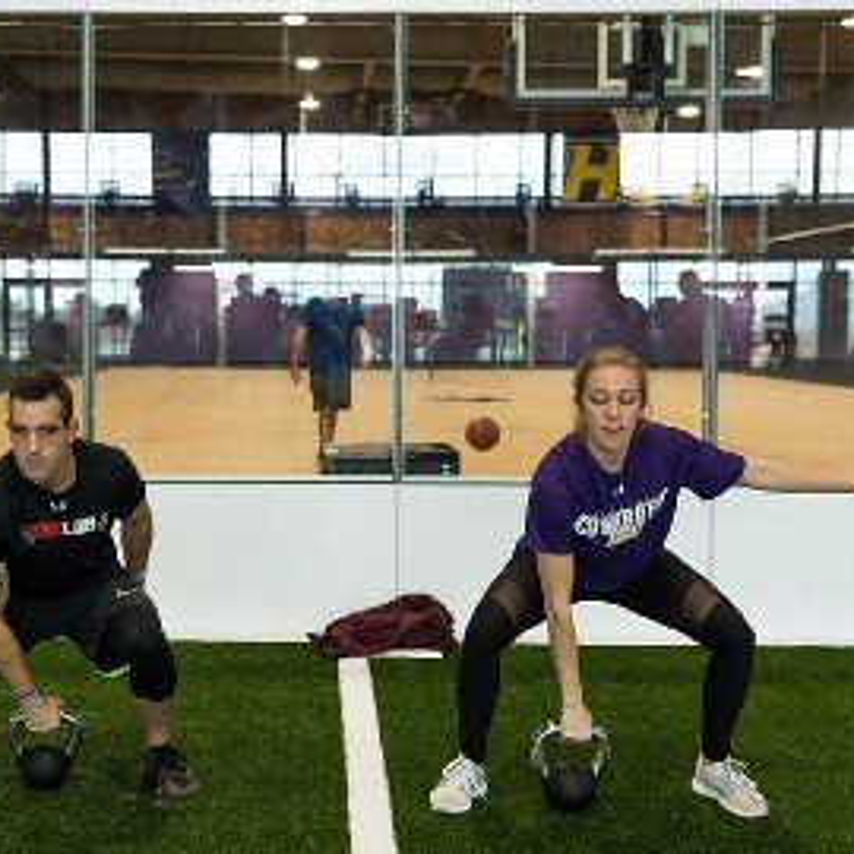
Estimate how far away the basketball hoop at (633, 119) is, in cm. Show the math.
Edge pixels: (612, 119), (664, 118)
True span: about 25.7 cm
Apparent span = sqrt((664 - 612)^2 + (119 - 118)^2) = 52 px
Focal length: about 1450 px
Depth = focal length * true span / apparent span = 1450 * 25.7 / 52 = 716.6 cm
